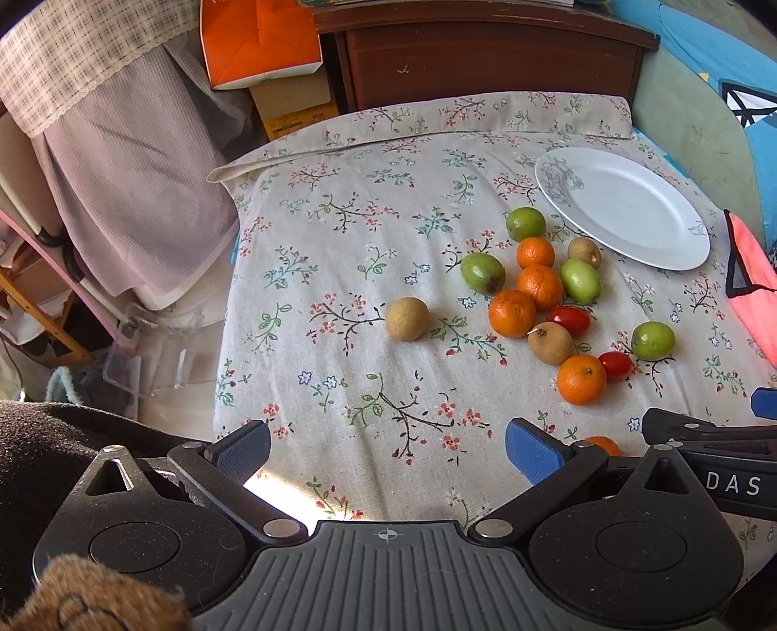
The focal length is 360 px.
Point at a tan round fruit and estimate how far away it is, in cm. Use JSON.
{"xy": [408, 314], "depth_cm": 22.6}
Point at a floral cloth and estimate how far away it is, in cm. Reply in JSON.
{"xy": [363, 211], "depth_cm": 32.1}
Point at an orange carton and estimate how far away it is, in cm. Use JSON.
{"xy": [255, 42], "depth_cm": 35.4}
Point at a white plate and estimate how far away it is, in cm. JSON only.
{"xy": [619, 202], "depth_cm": 29.9}
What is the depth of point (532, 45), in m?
0.33
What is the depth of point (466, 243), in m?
0.28
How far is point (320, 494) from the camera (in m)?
0.19
